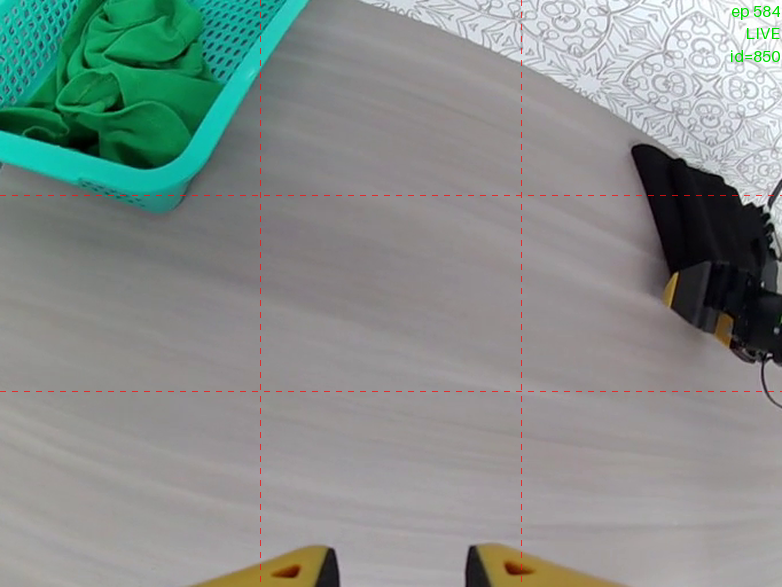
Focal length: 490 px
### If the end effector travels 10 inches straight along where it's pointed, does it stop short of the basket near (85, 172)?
No

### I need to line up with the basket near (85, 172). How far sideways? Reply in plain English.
Approximately 6.1 inches to the left.

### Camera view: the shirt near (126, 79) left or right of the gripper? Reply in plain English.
Left, as far as I can tell.

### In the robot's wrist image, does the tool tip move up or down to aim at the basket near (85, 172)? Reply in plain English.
Nudge it up.

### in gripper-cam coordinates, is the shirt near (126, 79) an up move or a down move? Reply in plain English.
Head up to aim at the shirt near (126, 79).

